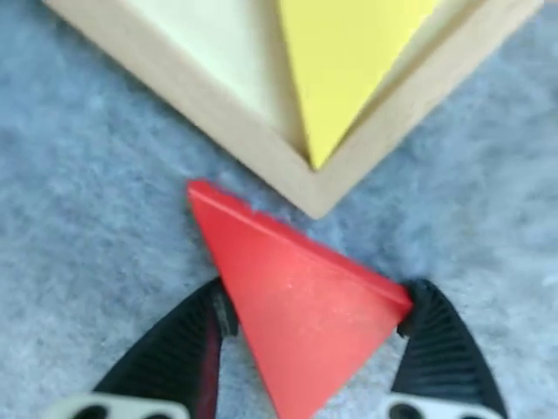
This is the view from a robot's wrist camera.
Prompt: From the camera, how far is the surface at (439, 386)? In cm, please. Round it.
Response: 8 centimetres

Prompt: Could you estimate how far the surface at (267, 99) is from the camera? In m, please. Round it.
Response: 0.09 metres

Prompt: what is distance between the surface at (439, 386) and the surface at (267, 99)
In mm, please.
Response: 69 millimetres

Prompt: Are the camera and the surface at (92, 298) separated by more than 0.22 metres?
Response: No

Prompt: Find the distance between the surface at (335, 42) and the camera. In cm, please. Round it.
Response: 7 centimetres

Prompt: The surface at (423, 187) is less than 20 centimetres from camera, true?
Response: Yes

